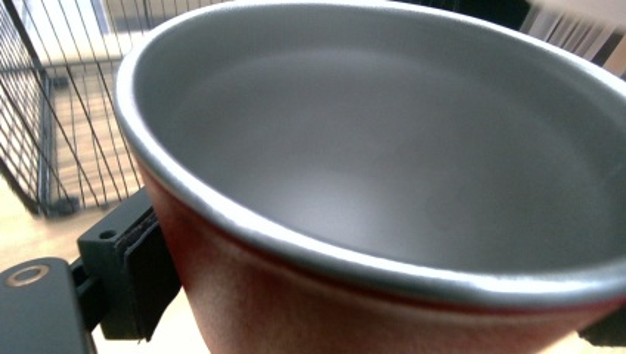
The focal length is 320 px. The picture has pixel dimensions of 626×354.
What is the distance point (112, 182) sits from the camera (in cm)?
22.9

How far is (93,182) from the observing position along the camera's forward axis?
9.01 inches

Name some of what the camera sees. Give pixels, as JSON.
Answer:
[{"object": "red cup", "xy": [384, 244]}]

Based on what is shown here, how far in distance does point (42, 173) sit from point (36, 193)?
0.123ft

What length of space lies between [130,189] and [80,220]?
36mm

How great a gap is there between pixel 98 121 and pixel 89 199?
0.332 feet

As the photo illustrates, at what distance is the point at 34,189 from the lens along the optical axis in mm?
212

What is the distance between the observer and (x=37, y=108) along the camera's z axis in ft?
0.914

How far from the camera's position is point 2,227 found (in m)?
0.195

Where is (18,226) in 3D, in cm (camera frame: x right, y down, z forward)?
(-18.2, 3.0, 19.6)

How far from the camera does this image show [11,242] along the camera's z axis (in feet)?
0.618

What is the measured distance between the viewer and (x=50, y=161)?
9.31 inches

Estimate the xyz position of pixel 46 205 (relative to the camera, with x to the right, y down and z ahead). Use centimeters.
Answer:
(-16.9, 1.8, 20.1)

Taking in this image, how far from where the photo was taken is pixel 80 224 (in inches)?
7.97
